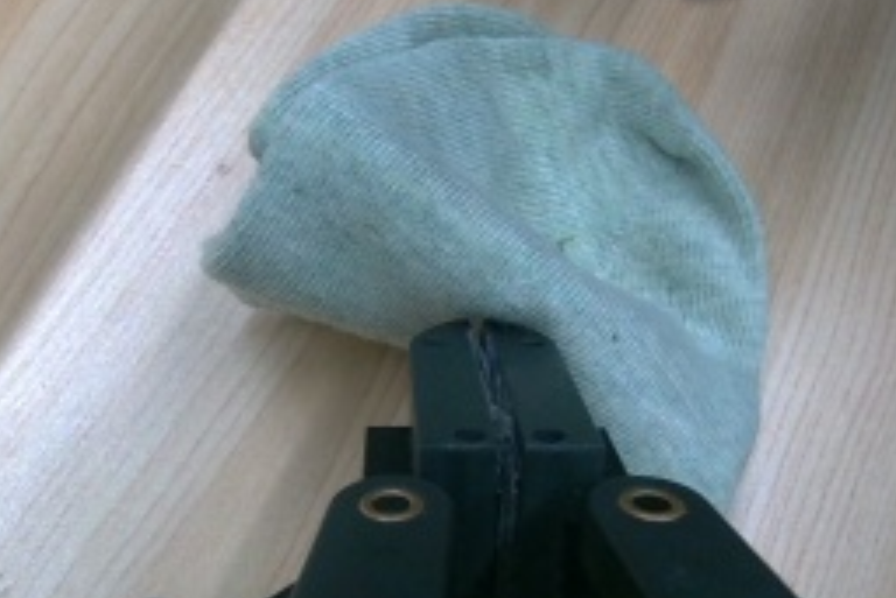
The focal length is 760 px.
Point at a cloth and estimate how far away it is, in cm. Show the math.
Position in the image: (456, 131)
Edges: (271, 104), (764, 321)
Span in pixels = √((764 − 271)² + (321 − 104)²) = 539 px
Real span ≈ 7.8 cm
Distance from the camera = focal length × real span / span in pixels = 760 × 7.8 / 539 = 11.0 cm
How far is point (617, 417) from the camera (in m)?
0.096
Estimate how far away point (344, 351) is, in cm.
13.4
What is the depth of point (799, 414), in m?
0.138
